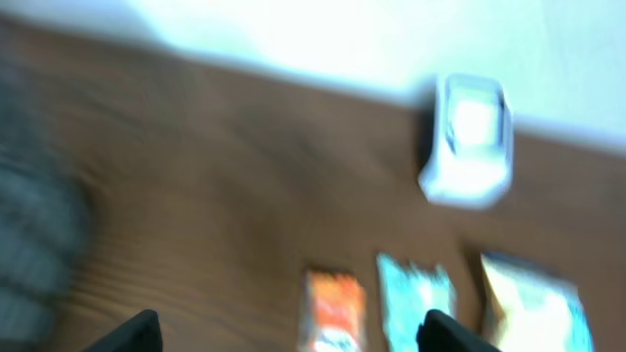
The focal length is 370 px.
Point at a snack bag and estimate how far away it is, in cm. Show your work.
Location: (333, 342)
Endpoints: (302, 315), (363, 319)
Span in the image = √((363 − 302)² + (319 − 315)²) = 61 px
True span ≈ 6.1 cm
Distance from the camera = focal length × true span / span in the image = 370 × 6.1 / 61 = 37.0 cm
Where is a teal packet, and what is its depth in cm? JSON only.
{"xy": [417, 290], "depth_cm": 36.9}
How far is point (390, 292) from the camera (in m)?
0.37
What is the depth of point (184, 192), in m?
0.41
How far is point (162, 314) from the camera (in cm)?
35.5
